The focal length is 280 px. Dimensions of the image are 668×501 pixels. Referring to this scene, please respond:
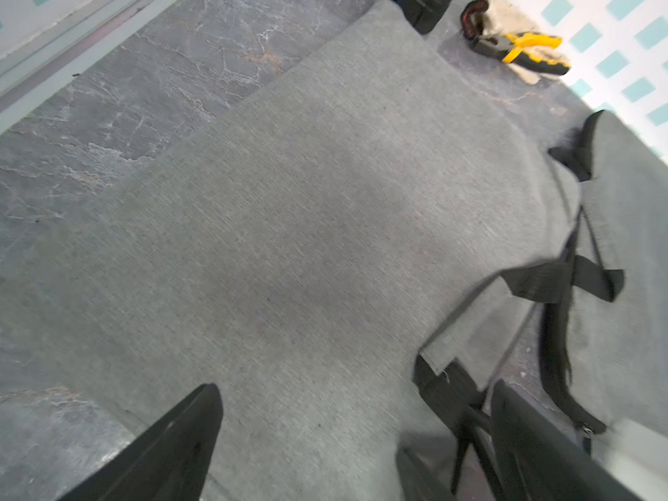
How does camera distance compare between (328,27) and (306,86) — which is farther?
(328,27)

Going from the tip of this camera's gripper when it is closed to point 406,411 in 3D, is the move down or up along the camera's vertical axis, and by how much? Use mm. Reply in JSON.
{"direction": "down", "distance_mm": 53}

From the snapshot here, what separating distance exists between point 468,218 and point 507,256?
0.051 meters

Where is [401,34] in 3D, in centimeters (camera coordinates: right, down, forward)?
(7.0, -20.7, 27.9)

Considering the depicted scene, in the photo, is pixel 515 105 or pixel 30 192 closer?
pixel 30 192

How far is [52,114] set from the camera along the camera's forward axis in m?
0.209

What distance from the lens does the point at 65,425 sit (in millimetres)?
172

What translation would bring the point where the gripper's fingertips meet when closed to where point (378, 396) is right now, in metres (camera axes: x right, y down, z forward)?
(0.024, 0.042, 0.089)

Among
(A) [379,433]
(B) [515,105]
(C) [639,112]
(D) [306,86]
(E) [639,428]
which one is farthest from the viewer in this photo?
(C) [639,112]

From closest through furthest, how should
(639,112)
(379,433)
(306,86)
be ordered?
(379,433) → (306,86) → (639,112)

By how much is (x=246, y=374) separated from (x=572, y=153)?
0.466 metres

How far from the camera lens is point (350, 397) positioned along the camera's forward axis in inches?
7.06

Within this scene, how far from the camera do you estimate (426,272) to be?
0.724ft

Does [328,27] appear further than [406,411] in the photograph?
Yes

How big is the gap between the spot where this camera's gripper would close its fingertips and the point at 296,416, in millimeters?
88

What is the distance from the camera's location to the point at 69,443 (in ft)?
0.561

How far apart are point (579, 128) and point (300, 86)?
1.452ft

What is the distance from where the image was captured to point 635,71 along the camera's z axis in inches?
15.79

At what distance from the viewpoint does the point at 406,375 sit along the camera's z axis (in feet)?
0.640

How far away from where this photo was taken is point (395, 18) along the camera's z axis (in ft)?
0.930

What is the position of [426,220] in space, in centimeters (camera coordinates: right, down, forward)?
(7.9, -2.4, 23.3)

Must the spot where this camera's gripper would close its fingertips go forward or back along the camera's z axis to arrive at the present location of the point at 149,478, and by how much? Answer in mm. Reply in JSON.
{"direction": "back", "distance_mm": 26}

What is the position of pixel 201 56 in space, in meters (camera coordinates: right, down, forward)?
(-0.115, -0.159, 0.250)

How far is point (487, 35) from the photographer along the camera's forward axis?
353 millimetres

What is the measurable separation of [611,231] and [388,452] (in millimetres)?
349

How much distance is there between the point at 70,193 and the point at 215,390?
187 mm

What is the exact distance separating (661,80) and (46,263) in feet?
2.490
